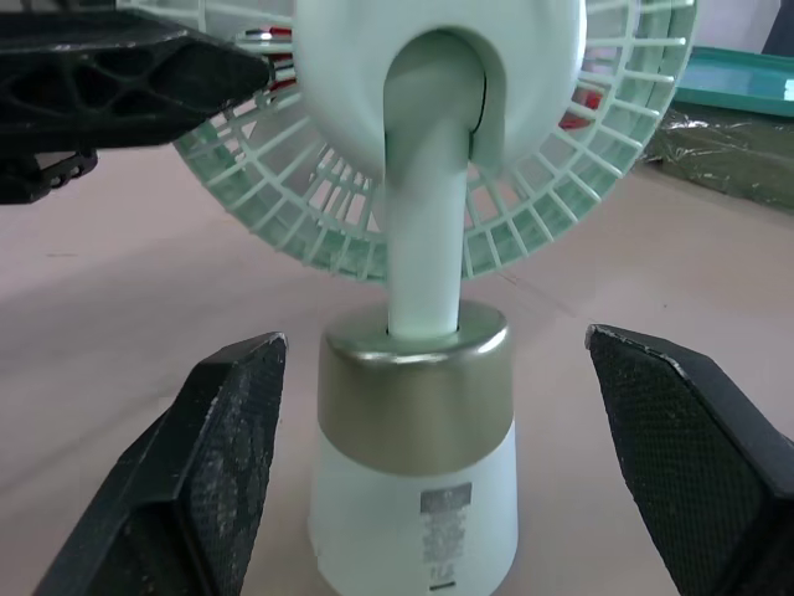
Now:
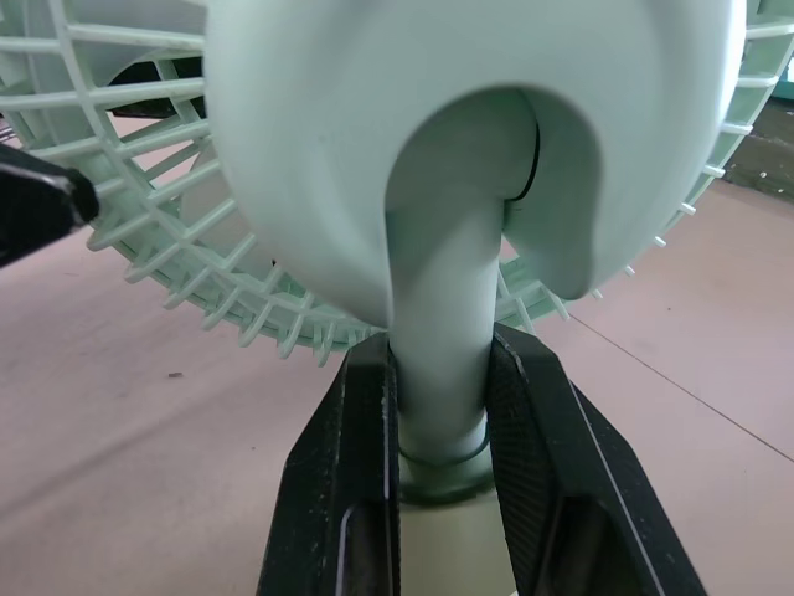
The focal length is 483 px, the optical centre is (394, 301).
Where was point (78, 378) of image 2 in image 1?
[118, 366]
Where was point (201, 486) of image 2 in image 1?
hidden
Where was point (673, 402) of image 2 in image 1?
hidden
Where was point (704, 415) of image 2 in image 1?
hidden
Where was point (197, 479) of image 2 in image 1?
hidden
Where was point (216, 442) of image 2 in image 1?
hidden
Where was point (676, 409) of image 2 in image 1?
hidden
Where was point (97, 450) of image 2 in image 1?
[137, 427]
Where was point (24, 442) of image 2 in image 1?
[71, 421]
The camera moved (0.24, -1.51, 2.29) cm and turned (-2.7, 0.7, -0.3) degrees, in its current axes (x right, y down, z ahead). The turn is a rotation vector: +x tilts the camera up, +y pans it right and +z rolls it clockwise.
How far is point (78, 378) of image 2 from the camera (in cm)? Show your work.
Same point in image 1: (118, 366)
Lens distortion: small
Corrected for the turn = (118, 366) rotated by (2.7, -0.7, 0.3) degrees = (111, 342)
Parallax in y = 342 - 378 = -36 px
Pixels from centre = 342 - 301 = 41 px
Depth = (focal length * move down - pixels from centre * move ahead) / parallax = (483 * (-1.51) - 41 * 2.29) / (-36) = (-729.33 - 93.89) / (-36) = -823.22 / (-36) = 22.9 cm
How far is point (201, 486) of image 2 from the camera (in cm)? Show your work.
Same point in image 1: hidden, so can't triangulate
Depth by eye ≈ 19.2 cm
